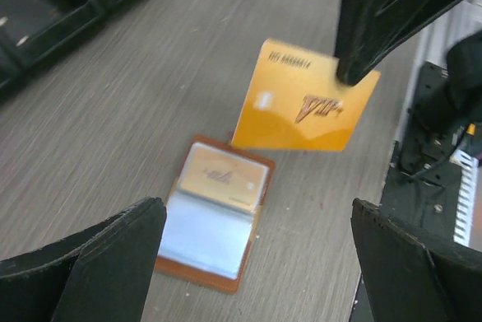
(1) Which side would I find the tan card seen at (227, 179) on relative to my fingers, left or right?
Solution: Left
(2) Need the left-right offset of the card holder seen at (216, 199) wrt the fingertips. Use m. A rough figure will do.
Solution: 0.05 metres to the left
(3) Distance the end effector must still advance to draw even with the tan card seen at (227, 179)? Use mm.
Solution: Around 144 millimetres
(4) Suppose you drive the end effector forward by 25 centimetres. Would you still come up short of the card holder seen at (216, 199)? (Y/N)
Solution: N
